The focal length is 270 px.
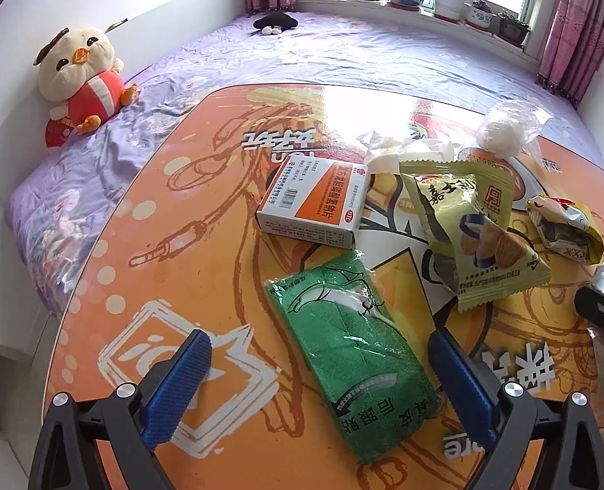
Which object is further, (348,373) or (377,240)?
(377,240)

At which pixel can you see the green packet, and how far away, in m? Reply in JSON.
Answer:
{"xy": [357, 356], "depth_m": 0.098}

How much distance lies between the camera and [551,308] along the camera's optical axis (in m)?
0.106

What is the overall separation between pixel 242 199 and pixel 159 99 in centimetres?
88.5

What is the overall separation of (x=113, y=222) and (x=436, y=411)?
22.4 centimetres

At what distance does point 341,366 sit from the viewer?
3.83 inches

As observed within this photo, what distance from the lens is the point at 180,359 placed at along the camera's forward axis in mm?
88

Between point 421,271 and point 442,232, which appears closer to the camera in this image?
point 442,232

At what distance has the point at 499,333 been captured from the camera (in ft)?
0.342

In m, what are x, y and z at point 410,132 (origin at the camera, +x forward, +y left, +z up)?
(0.194, -0.087, 0.092)

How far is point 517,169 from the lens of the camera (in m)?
0.171

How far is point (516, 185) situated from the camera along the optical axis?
16.0 centimetres

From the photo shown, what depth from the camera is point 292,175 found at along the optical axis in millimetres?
146

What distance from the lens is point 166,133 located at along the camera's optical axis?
0.656 m

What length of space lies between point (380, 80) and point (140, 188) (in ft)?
2.786

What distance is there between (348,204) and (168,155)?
16.0cm

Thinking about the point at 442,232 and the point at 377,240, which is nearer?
the point at 442,232

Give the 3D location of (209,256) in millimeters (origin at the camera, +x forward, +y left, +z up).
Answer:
(140, 50, -6)
